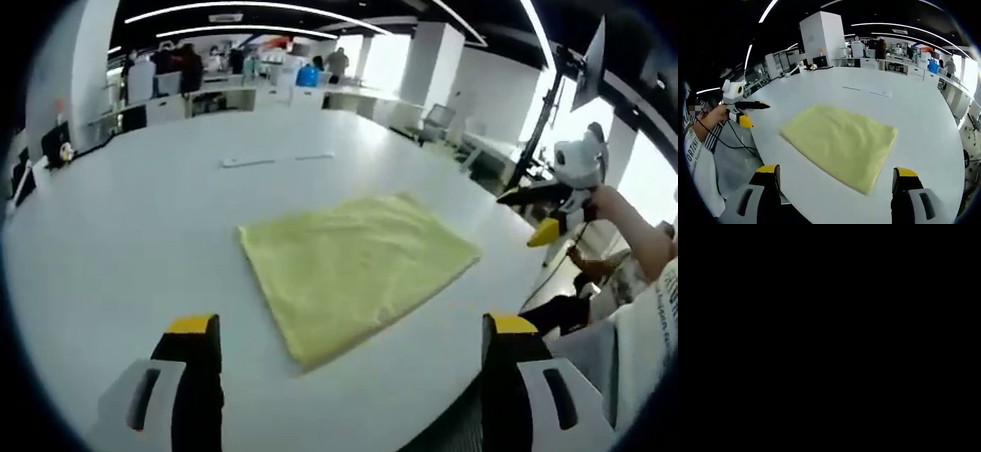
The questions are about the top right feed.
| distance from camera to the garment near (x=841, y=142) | 28 cm |
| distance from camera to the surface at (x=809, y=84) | 75 cm |
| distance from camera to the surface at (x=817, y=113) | 40 cm |
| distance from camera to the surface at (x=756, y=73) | 385 cm |
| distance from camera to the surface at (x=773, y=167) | 8 cm |
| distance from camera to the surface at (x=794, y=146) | 29 cm |
